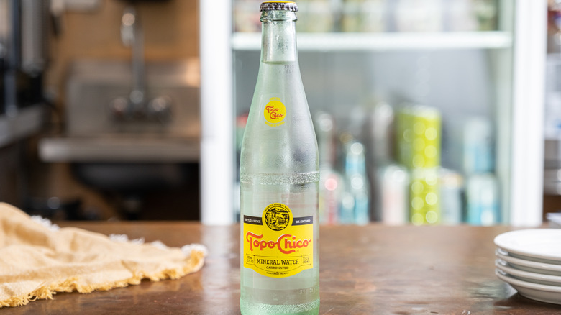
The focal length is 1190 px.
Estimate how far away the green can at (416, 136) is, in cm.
271.3
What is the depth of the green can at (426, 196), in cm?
274.9
